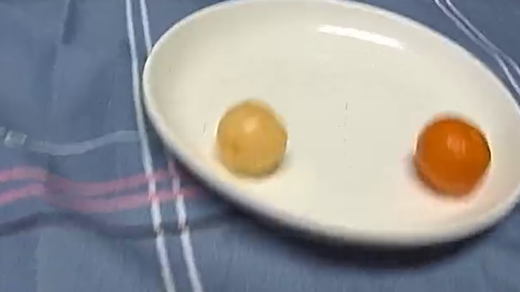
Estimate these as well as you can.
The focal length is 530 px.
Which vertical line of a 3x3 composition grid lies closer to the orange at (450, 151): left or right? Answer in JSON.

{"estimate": "right"}

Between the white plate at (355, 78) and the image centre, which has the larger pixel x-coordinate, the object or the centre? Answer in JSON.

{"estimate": "the object"}

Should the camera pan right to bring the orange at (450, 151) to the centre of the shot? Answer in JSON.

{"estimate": "yes"}

